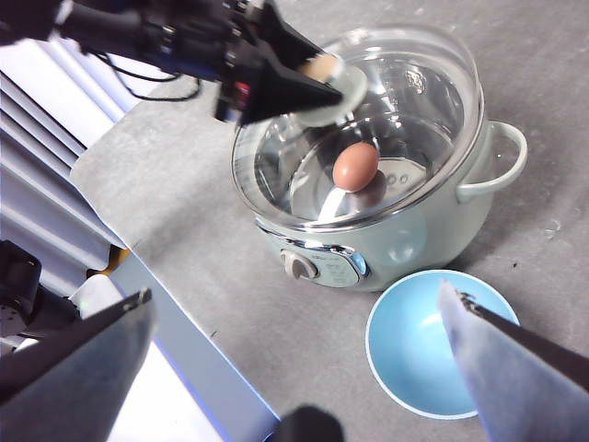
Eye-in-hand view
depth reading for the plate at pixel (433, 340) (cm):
38.0
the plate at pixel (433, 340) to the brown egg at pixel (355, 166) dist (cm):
18.3
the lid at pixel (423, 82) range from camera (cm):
41.7
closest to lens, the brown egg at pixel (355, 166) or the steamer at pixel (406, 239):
steamer
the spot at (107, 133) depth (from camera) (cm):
84.3
